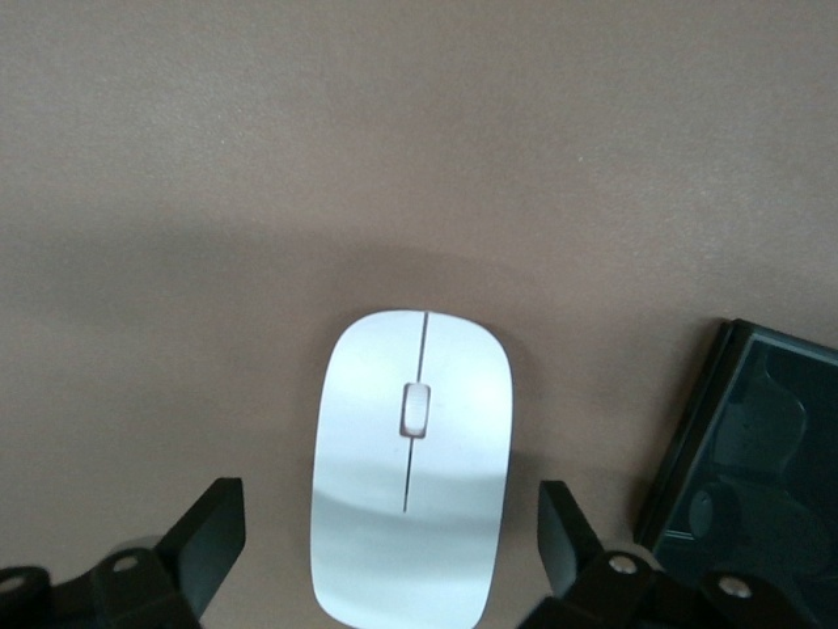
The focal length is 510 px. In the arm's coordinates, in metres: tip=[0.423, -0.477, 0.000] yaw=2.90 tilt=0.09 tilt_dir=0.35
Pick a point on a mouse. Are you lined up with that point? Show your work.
Mouse: at (413, 473)
Spot straight below the gripper: (391, 512)
Error right in the image ≈ 0.009 m
Error up in the image ≈ 0.022 m
Image right, in the arm's axes = (cos(yaw), sin(yaw)) = (cos(2.90), sin(2.90)) = (-0.971, 0.239)
Image up, in the arm's axes = (-sin(yaw), cos(yaw)) = (-0.239, -0.971)
Move = error right × image right + error up × image up = 0.009 × (-0.971, 0.239) + 0.022 × (-0.239, -0.971) = (-0.014, -0.019) m
Goal = tip + move = (0.423, -0.477) + (-0.014, -0.019) = (0.409, -0.496) m
Length of the move = √((-0.014)² + (-0.019)²) = 0.024 m
Lined up (within 0.02 m)? 0.024 ≥ 0.02, so no
